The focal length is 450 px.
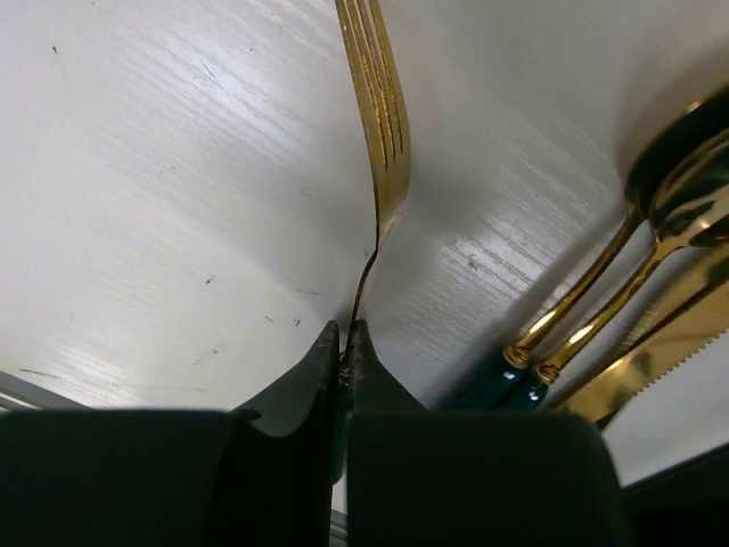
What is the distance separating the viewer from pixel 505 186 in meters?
0.114

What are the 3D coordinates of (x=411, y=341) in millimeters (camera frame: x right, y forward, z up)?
(16, 152, -22)

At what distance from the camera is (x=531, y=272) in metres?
0.129

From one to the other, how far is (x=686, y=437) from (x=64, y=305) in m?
0.236

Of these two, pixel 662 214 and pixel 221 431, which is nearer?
pixel 221 431

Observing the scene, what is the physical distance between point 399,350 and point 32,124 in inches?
5.01

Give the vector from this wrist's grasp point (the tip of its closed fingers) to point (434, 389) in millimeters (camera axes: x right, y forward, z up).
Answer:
(32, 17, -25)

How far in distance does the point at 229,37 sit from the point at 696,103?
0.104 metres

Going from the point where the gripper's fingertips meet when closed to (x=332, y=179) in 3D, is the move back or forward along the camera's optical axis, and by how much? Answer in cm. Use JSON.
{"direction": "back", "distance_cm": 3.0}

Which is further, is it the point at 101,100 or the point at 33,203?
the point at 33,203

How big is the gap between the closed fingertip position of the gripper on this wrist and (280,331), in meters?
0.025

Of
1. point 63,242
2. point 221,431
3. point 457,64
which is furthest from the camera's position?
point 63,242

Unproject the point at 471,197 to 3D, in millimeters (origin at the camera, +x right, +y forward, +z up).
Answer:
(28, 117, 21)

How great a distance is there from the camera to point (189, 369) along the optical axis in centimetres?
17.9

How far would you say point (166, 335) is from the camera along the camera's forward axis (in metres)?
0.168

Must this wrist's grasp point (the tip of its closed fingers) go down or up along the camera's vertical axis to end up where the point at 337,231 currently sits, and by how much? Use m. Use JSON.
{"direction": "up", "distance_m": 0.030}

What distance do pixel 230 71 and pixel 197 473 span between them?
0.099 m

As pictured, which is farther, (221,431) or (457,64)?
(457,64)

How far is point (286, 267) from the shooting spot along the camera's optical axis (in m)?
0.140

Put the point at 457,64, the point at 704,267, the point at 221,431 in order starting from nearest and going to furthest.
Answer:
the point at 221,431 < the point at 457,64 < the point at 704,267

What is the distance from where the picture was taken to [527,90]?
0.325ft

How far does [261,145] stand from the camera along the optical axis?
0.116m

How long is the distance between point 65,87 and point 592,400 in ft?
0.600

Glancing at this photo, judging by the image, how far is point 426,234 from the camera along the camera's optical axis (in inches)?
4.95

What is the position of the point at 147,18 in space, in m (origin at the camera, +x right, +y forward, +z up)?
(-0.049, 0.100, 0.059)

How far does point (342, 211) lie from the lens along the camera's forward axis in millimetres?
125

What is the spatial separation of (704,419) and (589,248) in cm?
9.0
